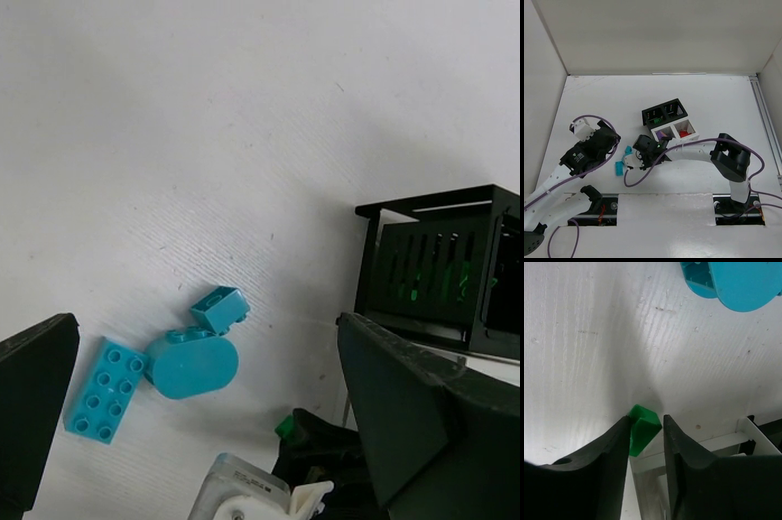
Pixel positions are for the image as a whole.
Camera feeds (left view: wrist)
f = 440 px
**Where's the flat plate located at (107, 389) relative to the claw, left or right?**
Left

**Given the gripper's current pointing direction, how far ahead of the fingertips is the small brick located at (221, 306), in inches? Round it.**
4 in

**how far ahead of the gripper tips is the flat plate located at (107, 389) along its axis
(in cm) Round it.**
4 cm

